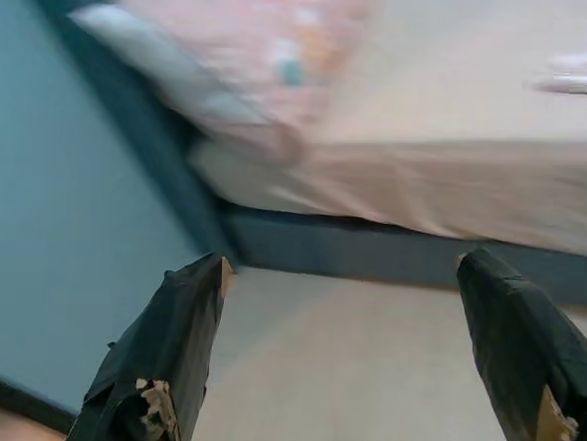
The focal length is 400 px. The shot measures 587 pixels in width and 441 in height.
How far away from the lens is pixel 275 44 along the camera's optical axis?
598mm

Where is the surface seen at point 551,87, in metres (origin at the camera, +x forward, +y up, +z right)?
(0.592, 0.203, 0.394)

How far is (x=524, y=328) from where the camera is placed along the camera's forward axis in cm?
7.4

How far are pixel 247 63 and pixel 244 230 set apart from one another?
43.5cm

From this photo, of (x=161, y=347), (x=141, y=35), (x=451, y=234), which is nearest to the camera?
(x=161, y=347)

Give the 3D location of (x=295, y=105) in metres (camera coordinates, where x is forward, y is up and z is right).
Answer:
(0.624, 0.182, 0.003)

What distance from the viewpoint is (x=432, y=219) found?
26.48 inches

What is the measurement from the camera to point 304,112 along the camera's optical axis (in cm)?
63.7

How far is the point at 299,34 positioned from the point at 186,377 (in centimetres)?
67.1

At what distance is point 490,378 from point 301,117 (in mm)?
581

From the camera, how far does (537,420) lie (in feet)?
0.23

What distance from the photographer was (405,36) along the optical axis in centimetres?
78.3

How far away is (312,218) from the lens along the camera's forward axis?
822 mm

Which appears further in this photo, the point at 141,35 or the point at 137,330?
the point at 141,35

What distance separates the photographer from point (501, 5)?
78.2cm

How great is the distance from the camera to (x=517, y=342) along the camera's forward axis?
7.6 centimetres

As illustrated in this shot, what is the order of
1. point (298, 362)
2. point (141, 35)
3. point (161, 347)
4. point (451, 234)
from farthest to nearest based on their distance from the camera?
point (298, 362), point (451, 234), point (141, 35), point (161, 347)

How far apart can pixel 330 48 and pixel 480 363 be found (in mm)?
713

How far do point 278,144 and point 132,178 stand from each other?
1.122 ft

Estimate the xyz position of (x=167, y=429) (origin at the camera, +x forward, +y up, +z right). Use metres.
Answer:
(0.069, -0.036, -0.022)

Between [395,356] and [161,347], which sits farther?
[395,356]

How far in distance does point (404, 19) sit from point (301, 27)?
0.29m

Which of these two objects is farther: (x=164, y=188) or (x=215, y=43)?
(x=164, y=188)
